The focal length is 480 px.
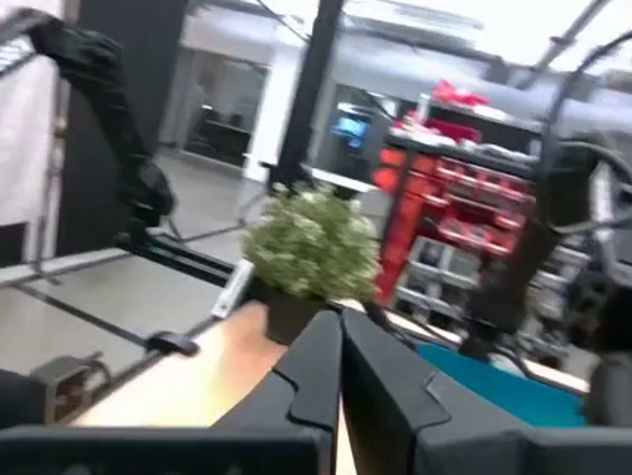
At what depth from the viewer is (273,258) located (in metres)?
0.58

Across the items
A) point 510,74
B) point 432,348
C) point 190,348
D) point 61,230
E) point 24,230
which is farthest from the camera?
point 510,74

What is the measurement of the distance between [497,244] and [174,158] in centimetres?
362.3

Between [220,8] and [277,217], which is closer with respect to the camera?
[277,217]

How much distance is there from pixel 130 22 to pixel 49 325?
1561 millimetres

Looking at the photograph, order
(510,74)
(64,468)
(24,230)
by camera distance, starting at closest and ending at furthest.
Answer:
(64,468) → (24,230) → (510,74)

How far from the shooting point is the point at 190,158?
15.993 ft

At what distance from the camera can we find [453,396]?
0.07 meters

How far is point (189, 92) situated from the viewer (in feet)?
15.88

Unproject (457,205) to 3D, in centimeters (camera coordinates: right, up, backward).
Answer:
(68.7, 15.3, -237.4)

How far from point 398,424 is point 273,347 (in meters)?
0.59

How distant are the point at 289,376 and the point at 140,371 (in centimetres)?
48.0

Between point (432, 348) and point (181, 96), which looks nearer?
point (432, 348)

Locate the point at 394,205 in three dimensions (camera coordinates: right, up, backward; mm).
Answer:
(414, 168, -2592)

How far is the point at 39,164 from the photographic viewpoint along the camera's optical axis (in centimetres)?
229.9

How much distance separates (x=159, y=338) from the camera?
0.56m

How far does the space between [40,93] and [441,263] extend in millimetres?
2084

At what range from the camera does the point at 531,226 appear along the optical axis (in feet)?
1.85

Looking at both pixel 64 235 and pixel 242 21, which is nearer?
pixel 64 235

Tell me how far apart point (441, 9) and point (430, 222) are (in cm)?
271.5

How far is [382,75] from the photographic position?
194.54 inches

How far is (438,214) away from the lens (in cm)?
244.4

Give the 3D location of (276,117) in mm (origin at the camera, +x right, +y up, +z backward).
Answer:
(-391, 1163, -4652)
